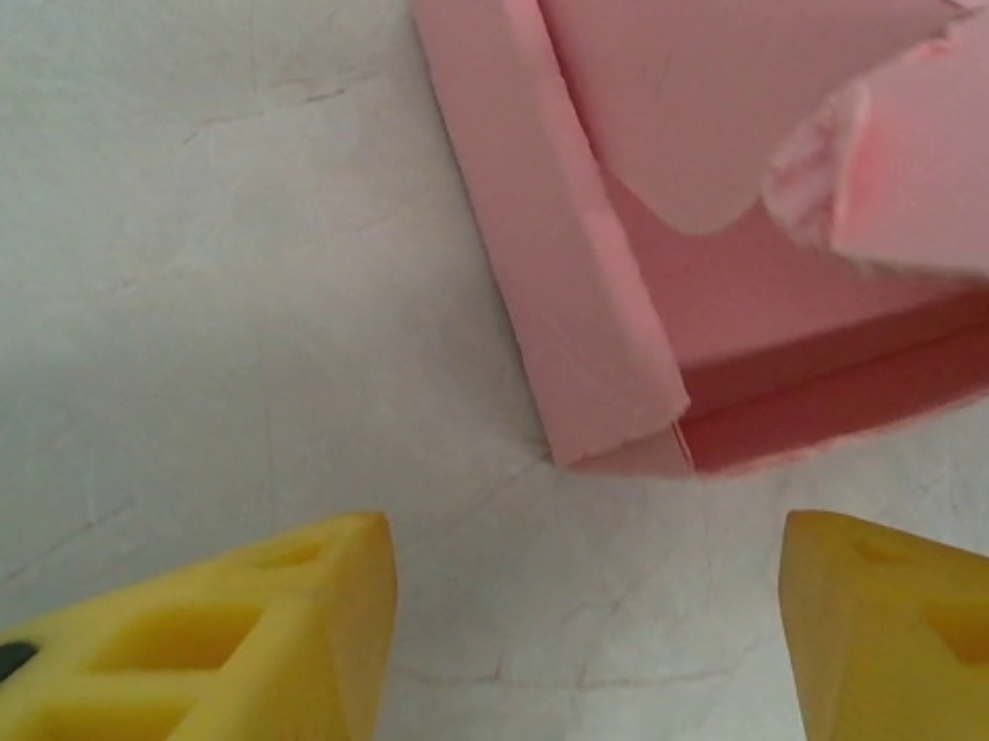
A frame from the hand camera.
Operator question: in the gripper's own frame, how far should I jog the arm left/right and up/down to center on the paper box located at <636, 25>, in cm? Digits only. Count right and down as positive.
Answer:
(0.7, -5.1)
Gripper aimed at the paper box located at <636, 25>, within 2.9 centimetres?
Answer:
no
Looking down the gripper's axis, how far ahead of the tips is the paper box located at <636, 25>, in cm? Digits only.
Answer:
4.5
